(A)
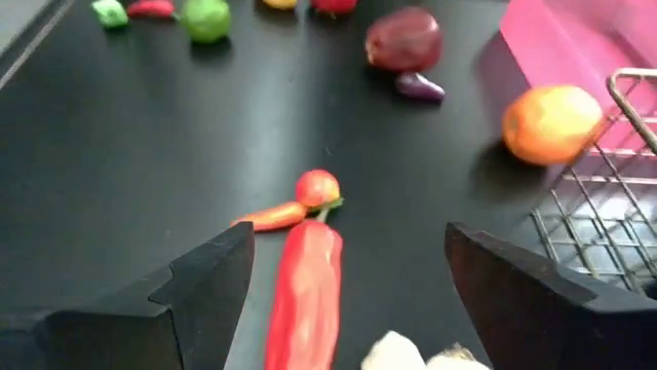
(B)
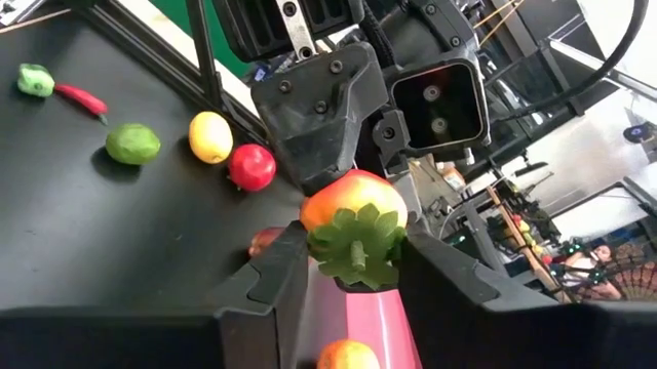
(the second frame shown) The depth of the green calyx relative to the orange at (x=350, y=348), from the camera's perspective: closer.
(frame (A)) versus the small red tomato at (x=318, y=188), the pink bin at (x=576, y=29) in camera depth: farther
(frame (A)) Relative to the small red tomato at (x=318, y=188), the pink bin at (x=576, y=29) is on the right in the image.
